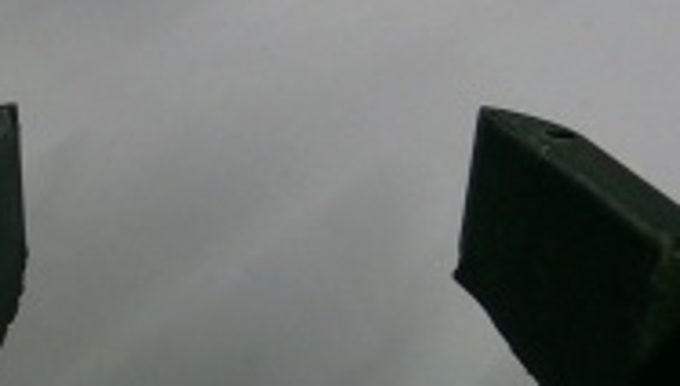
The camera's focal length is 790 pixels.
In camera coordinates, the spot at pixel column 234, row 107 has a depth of 154 mm.
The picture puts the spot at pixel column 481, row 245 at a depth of 102 mm.
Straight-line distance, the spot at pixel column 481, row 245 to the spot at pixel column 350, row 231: 49 mm.
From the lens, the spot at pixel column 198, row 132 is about 150 mm away.
